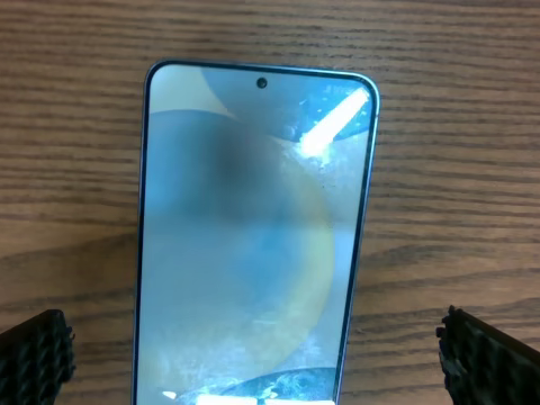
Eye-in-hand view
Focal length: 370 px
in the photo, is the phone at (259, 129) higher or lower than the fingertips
Higher.
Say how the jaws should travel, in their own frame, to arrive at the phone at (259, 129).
Right 0.5 centimeters; up 4.1 centimeters; forward 4.5 centimeters.
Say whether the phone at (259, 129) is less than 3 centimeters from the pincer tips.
No.
